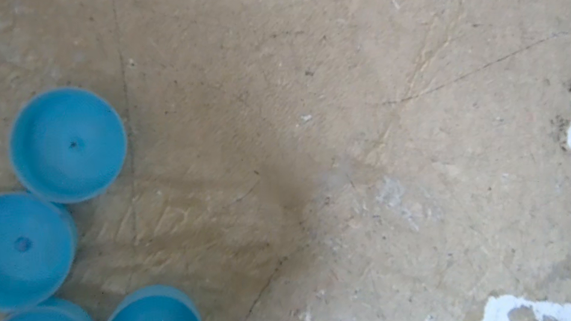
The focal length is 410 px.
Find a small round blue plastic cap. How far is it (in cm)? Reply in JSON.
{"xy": [68, 137], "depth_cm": 10.3}
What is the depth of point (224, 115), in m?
0.115
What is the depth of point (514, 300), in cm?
13.9
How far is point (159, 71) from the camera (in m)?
0.111
